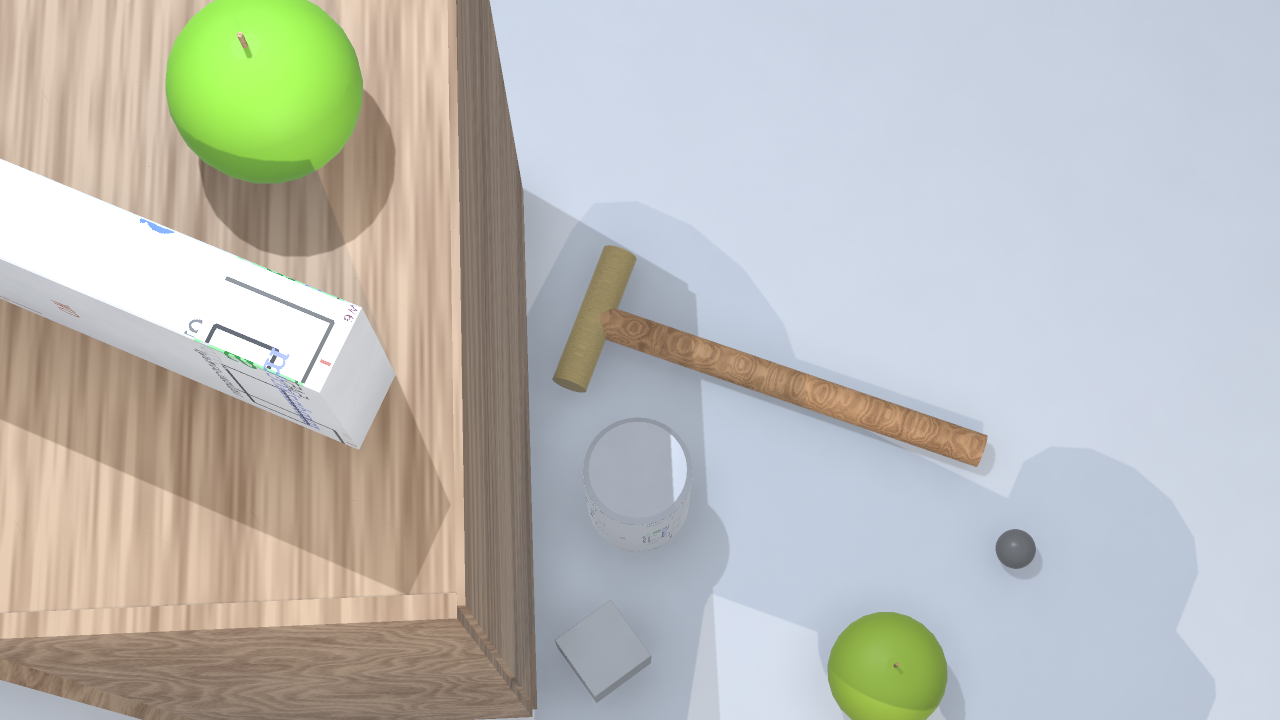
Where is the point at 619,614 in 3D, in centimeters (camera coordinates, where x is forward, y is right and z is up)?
(116.6, -1.4, -17.6)

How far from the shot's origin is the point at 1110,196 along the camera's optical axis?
1.305 meters

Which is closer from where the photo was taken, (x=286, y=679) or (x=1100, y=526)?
(x=286, y=679)

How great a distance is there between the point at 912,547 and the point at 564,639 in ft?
0.868

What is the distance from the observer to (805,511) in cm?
123.5

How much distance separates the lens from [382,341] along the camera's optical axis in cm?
74.0

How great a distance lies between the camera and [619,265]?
1262mm

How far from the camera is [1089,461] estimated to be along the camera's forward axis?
4.086 feet

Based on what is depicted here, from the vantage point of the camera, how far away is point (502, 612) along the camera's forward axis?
910 mm

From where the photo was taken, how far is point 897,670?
1128 millimetres

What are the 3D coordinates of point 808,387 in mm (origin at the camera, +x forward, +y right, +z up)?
(1235, 123, -20)

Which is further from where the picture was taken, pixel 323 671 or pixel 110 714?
pixel 110 714

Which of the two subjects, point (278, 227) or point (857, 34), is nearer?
point (278, 227)

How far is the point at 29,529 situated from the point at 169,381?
85 millimetres

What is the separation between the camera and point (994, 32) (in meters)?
1.345

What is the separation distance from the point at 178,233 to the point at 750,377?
0.644 meters

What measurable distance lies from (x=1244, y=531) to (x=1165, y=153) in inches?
11.81
